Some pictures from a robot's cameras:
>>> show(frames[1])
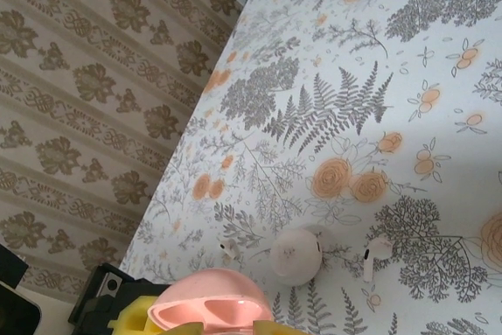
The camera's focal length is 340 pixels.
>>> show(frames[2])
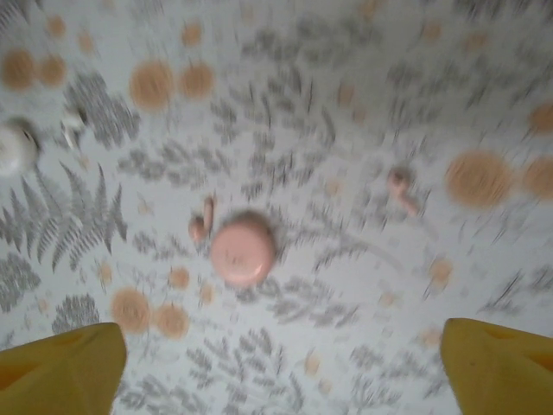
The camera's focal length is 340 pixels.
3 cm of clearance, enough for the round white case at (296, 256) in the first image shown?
nope
